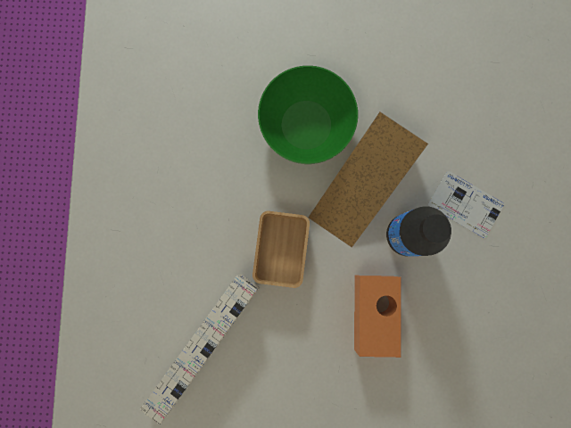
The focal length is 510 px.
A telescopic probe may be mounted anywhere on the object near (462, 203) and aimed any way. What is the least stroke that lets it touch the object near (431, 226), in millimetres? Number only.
19

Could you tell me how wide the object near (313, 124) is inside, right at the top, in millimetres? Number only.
119

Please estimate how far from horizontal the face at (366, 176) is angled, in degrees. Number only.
26

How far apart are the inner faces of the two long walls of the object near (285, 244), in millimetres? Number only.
55

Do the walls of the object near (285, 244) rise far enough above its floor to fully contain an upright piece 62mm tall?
No

